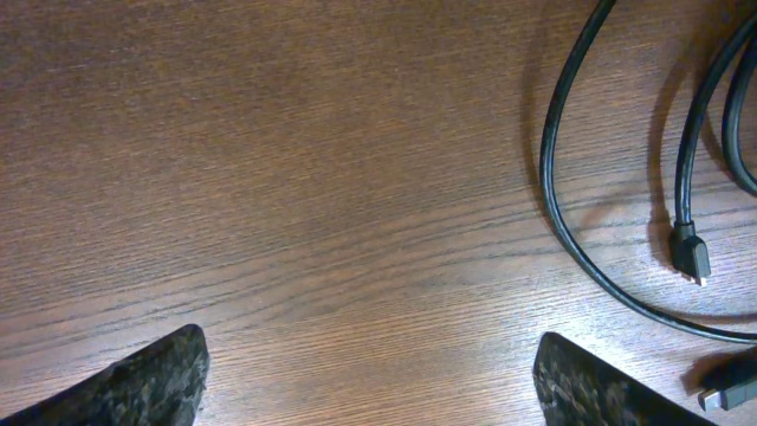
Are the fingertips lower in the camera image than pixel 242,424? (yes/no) No.
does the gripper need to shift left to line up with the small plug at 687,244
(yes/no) No.
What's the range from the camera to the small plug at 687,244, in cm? 19
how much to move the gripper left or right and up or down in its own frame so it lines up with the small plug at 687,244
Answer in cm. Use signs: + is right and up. 15, -2
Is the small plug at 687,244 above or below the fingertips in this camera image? Above.
